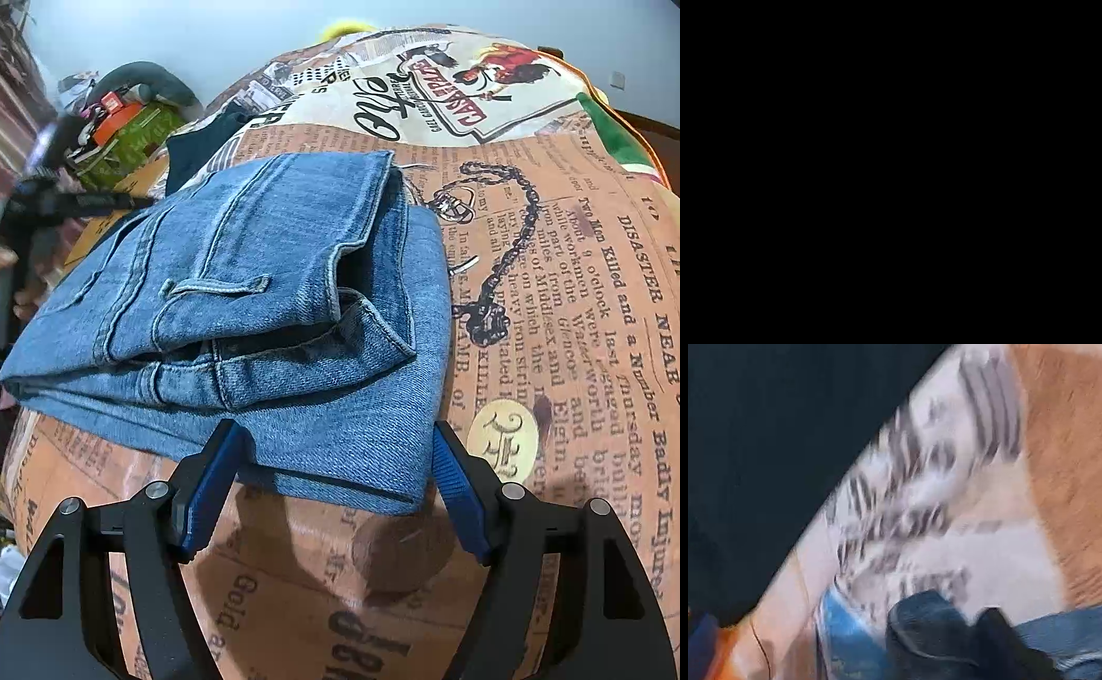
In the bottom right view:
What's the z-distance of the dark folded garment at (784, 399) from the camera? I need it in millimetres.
228 millimetres

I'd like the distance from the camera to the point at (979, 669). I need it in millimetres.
102 millimetres

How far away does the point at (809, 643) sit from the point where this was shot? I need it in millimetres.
143 millimetres

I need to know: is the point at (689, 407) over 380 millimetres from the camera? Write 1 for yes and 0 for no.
0

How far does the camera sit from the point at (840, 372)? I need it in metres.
0.206 metres

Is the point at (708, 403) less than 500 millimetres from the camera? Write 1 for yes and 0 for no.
1

